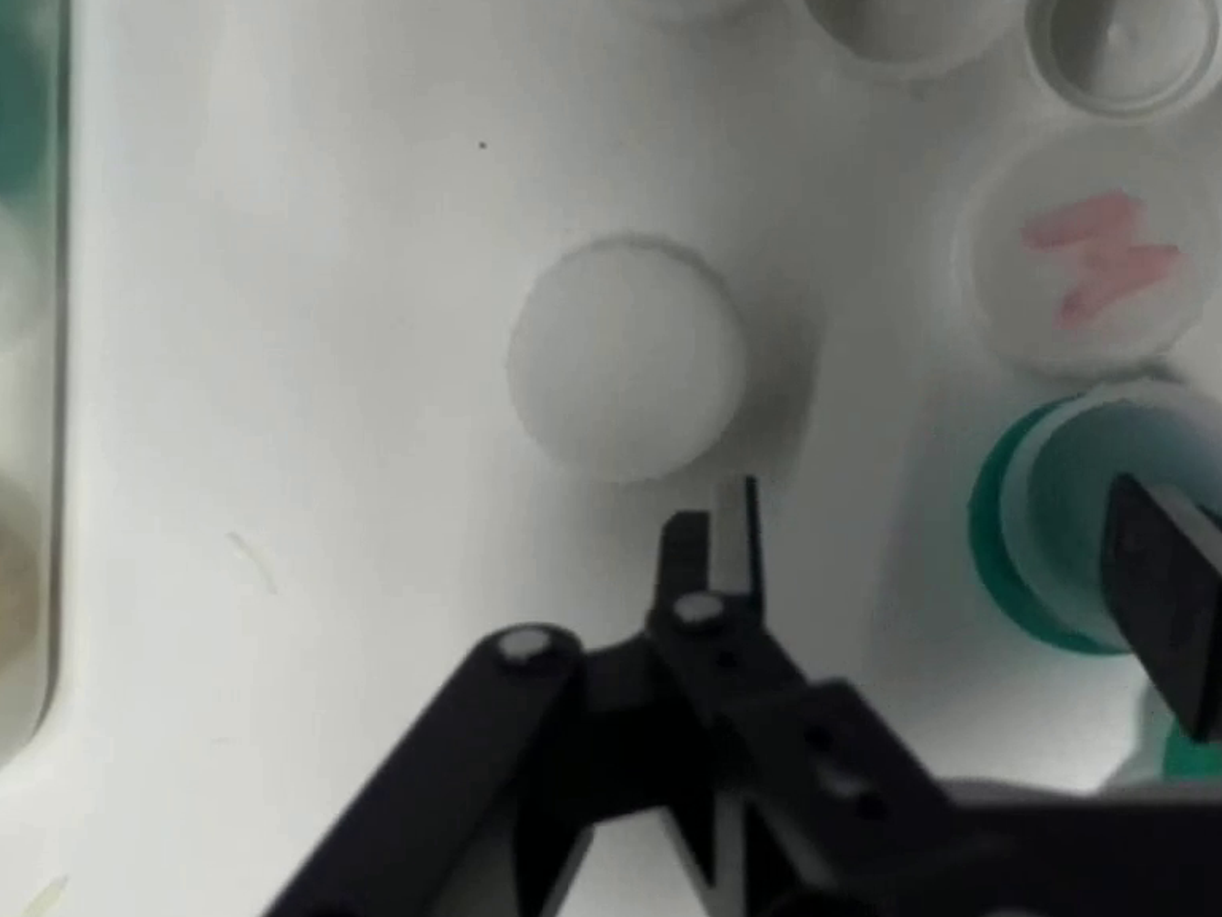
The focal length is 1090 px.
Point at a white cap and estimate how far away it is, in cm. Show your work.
Position in the image: (1089, 238)
Endpoints: (962, 289), (1212, 214)
Apparent span = sqrt((1212 - 962)**2 + (289 - 214)**2) = 261 px
Physical span ~ 4.0 cm
Depth = focal length * physical span / apparent span = 1090 * 4.0 / 261 = 16.7 cm
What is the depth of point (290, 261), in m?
0.20
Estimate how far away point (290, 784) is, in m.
0.20
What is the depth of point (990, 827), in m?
0.09
